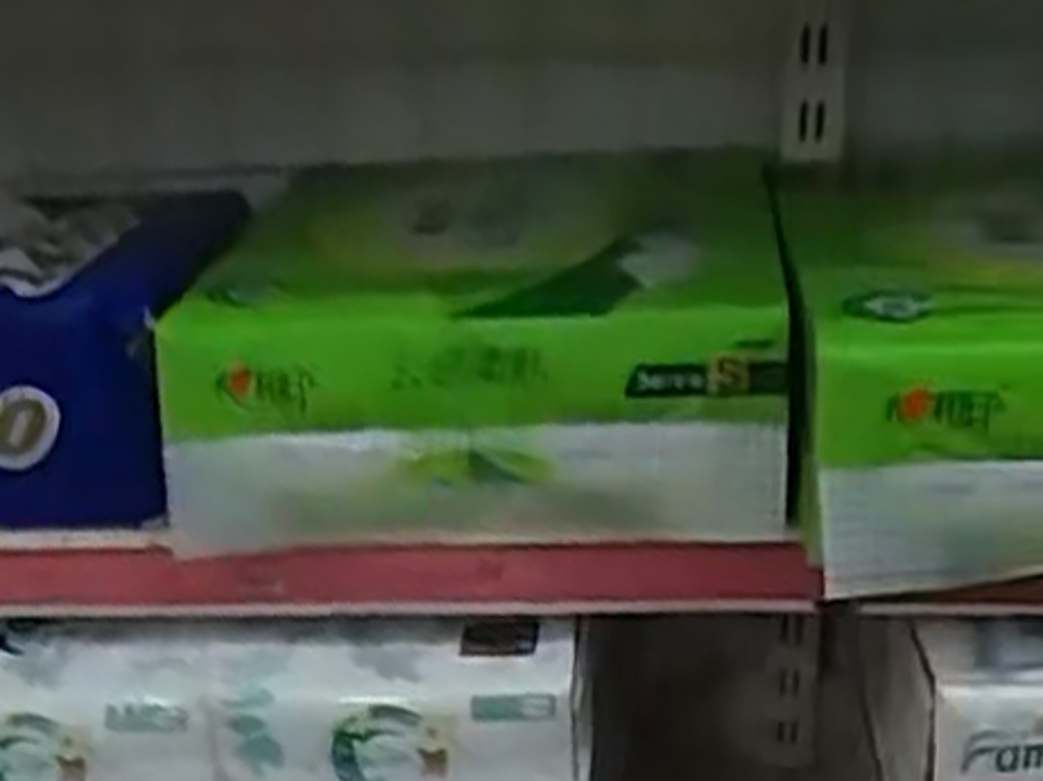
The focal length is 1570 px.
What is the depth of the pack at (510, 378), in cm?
77.0
